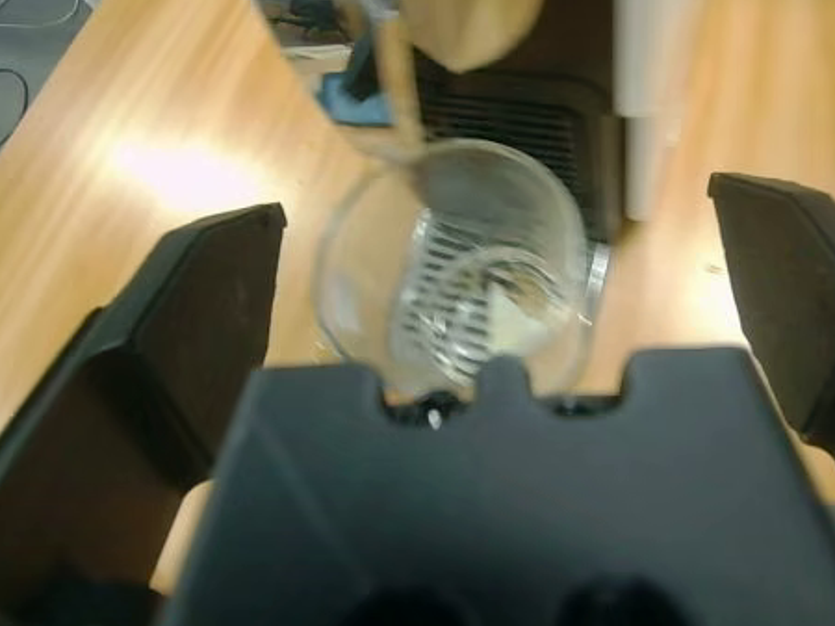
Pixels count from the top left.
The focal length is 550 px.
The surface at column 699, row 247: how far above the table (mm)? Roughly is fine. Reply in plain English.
Relative to the table, the height of the surface at column 699, row 247 is 0 mm.
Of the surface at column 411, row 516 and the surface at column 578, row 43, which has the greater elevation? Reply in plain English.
The one that's higher is the surface at column 411, row 516.
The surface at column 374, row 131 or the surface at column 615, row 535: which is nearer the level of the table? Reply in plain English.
Of the surface at column 374, row 131 and the surface at column 615, row 535, the surface at column 374, row 131 is lower.
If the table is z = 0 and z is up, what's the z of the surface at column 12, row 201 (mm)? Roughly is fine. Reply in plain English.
Measured up from the table, the surface at column 12, row 201 is at 0 mm.
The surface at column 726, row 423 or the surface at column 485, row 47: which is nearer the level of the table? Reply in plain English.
Of the surface at column 726, row 423 and the surface at column 485, row 47, the surface at column 485, row 47 is lower.
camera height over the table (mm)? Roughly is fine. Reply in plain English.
The camera is 236 mm above the table.
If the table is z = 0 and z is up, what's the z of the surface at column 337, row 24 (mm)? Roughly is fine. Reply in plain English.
The surface at column 337, row 24 is 170 mm above the table.
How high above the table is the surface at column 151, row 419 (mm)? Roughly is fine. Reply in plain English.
The surface at column 151, row 419 is 166 mm above the table.
